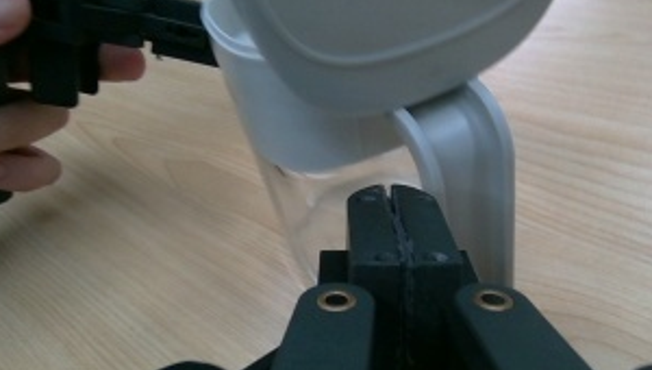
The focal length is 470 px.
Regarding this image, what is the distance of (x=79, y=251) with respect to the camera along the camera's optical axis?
234 millimetres

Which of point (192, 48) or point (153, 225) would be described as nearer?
point (192, 48)

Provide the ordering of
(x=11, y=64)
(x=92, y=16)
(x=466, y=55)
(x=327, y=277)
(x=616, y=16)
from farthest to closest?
(x=616, y=16), (x=11, y=64), (x=92, y=16), (x=466, y=55), (x=327, y=277)

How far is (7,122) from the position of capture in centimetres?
21.0

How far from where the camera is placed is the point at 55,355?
0.615 feet

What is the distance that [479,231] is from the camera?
11.9 cm

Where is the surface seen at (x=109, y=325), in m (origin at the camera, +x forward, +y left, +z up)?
(0.194, 0.088, -0.057)

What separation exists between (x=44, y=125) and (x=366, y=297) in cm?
20.4

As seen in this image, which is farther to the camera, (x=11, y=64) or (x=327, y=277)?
(x=11, y=64)

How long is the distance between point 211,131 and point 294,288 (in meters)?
0.14

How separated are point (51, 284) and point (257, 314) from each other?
10.6 centimetres

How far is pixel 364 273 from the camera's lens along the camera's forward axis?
78mm

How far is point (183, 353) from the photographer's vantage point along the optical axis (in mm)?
176

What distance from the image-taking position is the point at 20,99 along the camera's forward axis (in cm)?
21.6

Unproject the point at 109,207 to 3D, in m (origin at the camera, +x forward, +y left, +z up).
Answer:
(0.257, 0.115, -0.012)

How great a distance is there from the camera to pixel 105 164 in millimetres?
292

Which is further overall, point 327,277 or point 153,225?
point 153,225

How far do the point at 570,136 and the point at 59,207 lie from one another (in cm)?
27.1

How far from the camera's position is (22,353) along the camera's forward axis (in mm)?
192

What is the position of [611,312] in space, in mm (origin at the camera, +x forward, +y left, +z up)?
(152, -96, -43)

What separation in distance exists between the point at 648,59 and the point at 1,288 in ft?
1.17

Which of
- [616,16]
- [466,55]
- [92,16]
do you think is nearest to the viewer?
[466,55]

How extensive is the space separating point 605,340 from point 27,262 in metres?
0.25
